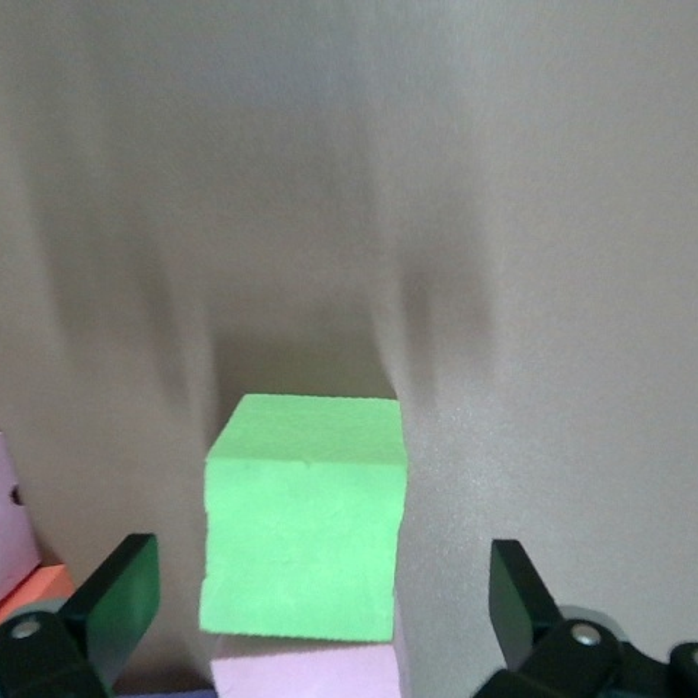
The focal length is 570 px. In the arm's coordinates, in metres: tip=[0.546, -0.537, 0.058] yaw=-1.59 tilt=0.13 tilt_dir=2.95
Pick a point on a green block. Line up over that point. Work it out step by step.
Green block: pixel (306, 515)
Where the gripper would land: (325, 568)
Gap right in the image ≈ -0.004 m
Gap up in the image ≈ 0.021 m
Image right, in the arm's axes = (cos(yaw), sin(yaw)) = (cos(-1.59), sin(-1.59)) = (-0.019, -1.000)
Image up, in the arm's axes = (-sin(yaw), cos(yaw)) = (1.000, -0.019)
Move = gap right · image right + gap up · image up = -0.004 · (-0.019, -1.000) + 0.021 · (1.000, -0.019) = (0.021, 0.004) m
Target = tip + move = (0.546, -0.537) + (0.021, 0.004) = (0.567, -0.533) m
Distance to move = √(0.021² + 0.004²) = 0.021 m
Lined up before moving (within 0.02 m)? 0.021 ≥ 0.02, so no
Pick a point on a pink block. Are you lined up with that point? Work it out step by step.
Pink block: pixel (306, 672)
Where the gripper would land: (325, 568)
Gap right in the image ≈ -0.007 m
Gap up in the image ≈ -0.035 m
Image right, in the arm's axes = (cos(yaw), sin(yaw)) = (cos(-1.59), sin(-1.59)) = (-0.019, -1.000)
Image up, in the arm's axes = (-sin(yaw), cos(yaw)) = (1.000, -0.019)
Move = gap right · image right + gap up · image up = -0.007 · (-0.019, -1.000) + (-0.035) · (1.000, -0.019) = (-0.035, 0.008) m
Target = tip + move = (0.546, -0.537) + (-0.035, 0.008) = (0.511, -0.529) m
Distance to move = √((-0.035)² + 0.008²) = 0.036 m
Lined up (within 0.02 m)? 0.036 ≥ 0.02, so no
